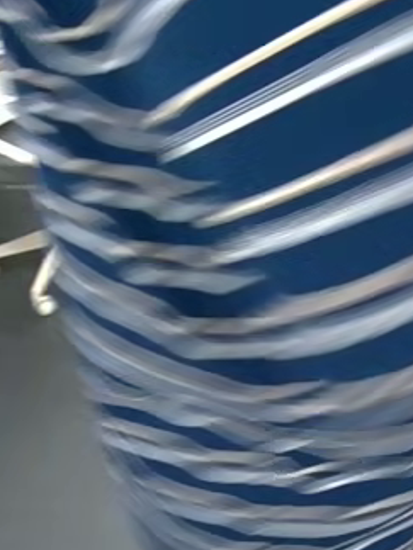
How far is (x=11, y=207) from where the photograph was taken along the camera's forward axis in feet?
9.955

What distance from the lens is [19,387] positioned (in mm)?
1949

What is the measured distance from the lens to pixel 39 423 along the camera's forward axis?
1.807 metres

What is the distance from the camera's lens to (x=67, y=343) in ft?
6.973

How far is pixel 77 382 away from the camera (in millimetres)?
1949
